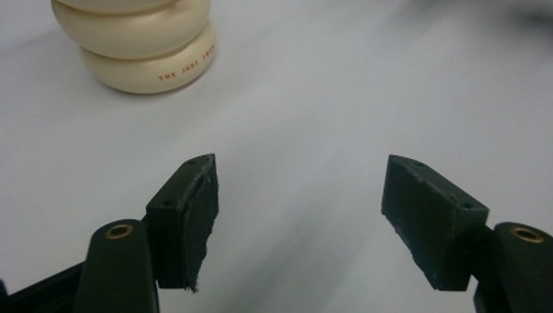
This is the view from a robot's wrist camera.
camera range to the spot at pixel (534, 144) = 9 in
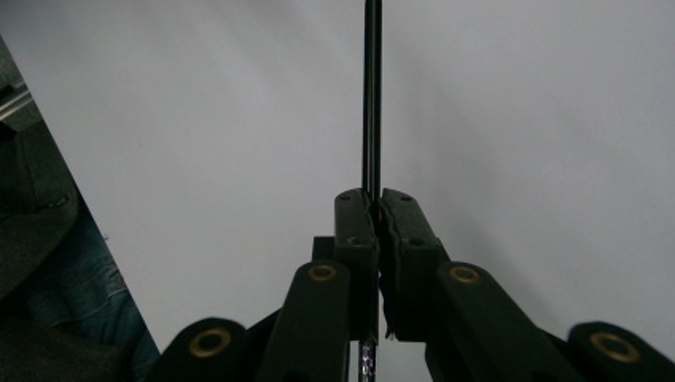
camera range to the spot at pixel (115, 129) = 8 in
